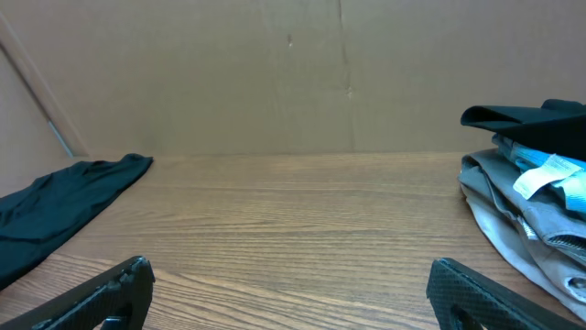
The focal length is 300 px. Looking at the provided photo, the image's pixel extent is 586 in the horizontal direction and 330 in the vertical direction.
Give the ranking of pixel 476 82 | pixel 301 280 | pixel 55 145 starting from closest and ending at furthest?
1. pixel 301 280
2. pixel 476 82
3. pixel 55 145

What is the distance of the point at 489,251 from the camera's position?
33.4cm

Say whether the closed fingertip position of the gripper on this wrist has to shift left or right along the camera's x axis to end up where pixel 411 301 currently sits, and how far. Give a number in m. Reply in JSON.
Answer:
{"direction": "right", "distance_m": 0.120}

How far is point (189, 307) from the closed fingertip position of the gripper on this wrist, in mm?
288

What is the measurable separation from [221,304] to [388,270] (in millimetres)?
190

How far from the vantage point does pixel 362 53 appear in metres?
0.536

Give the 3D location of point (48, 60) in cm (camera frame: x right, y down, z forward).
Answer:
(-63.0, -27.0, 76.8)

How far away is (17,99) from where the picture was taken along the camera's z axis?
0.836 metres

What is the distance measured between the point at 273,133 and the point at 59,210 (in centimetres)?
45.1

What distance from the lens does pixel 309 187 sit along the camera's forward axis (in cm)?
53.1

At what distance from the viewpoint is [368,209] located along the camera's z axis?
0.445 metres

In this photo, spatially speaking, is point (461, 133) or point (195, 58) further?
point (195, 58)

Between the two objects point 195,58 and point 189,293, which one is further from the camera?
point 195,58

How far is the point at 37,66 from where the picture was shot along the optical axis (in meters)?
0.791

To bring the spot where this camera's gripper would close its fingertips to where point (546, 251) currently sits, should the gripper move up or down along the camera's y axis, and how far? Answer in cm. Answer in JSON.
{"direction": "down", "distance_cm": 4.2}

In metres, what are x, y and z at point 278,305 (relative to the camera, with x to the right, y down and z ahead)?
(-0.012, 0.150, 0.314)

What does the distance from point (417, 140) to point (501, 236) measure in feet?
0.928

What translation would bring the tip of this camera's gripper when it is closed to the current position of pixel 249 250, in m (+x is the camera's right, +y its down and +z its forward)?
(-0.055, 0.083, 0.307)

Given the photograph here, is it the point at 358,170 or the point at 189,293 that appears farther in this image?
the point at 358,170

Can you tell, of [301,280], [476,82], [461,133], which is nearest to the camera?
[301,280]

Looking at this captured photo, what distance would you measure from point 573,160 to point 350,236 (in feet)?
0.789

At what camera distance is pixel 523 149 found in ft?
1.010

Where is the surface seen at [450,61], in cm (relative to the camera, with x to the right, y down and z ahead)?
(27.2, -17.2, 49.9)

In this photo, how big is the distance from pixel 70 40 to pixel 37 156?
39.2 centimetres

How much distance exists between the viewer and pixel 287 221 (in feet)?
1.470

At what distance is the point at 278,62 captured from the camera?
23.22 inches

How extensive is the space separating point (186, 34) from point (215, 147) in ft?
0.868
